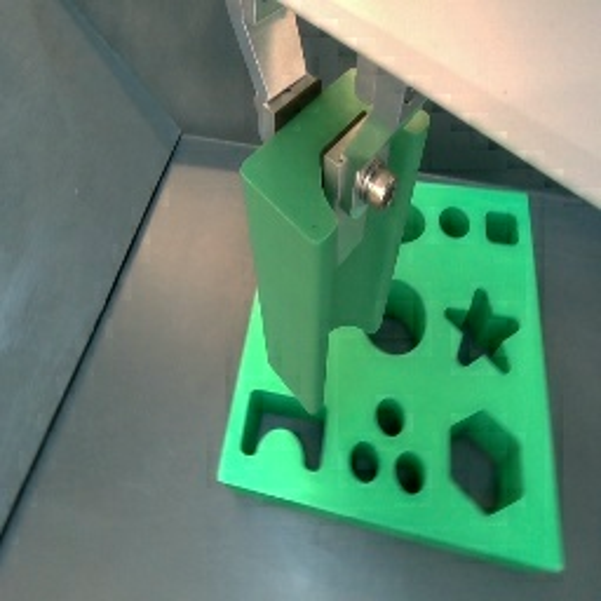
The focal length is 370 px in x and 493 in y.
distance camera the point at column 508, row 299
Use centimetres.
29.1 centimetres
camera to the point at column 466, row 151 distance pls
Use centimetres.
37.9 centimetres
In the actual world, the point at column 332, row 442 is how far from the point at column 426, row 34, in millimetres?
229 millimetres
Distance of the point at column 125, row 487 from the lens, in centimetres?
31.7 centimetres
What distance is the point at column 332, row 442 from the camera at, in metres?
0.267 metres
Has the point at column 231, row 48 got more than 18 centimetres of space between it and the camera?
yep
